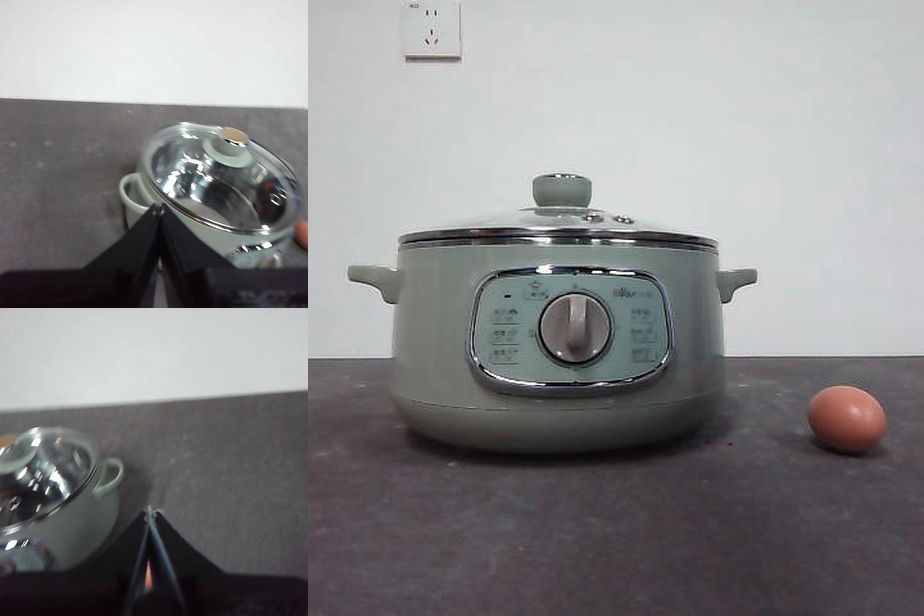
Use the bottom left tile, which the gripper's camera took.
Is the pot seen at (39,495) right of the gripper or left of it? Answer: Left
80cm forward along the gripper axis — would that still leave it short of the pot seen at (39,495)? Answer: No
